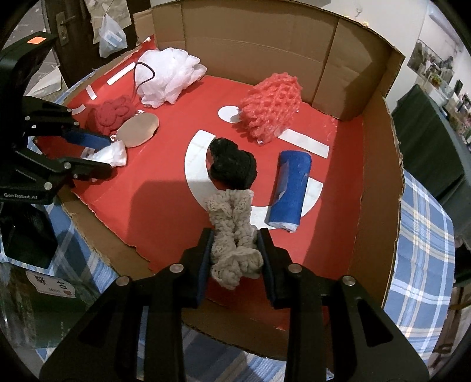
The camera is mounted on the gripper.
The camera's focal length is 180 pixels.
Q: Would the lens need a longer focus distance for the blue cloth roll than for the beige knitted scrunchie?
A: yes
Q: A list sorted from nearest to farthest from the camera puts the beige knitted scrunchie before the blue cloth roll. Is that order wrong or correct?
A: correct
